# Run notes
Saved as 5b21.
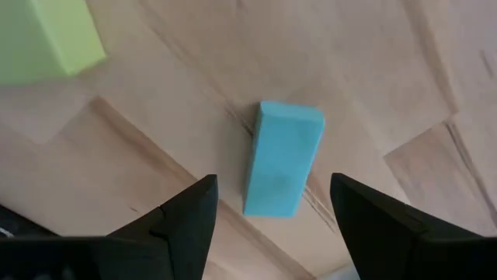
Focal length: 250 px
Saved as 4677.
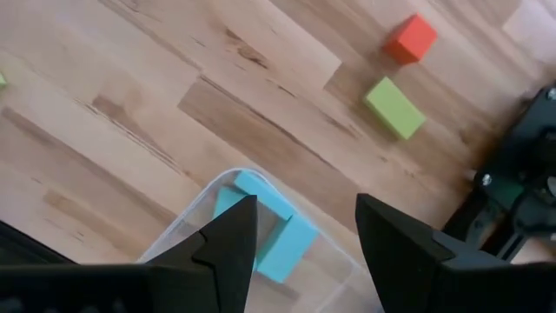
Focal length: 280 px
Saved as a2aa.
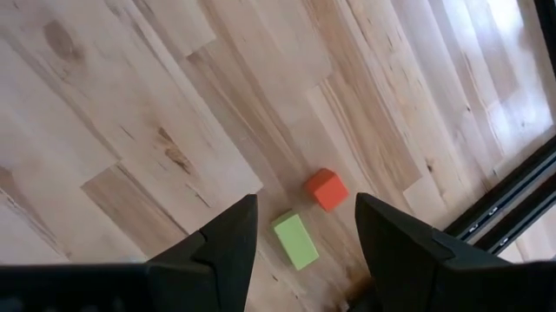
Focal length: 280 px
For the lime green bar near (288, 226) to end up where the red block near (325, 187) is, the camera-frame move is 1.4 in right, 1.7 in up and 0.5 in back.
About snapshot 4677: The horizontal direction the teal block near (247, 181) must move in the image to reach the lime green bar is right.
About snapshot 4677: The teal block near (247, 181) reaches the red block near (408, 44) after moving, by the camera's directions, 5.7 in right, 4.9 in up and 0.3 in back.
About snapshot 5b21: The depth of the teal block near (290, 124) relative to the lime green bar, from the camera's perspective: farther.
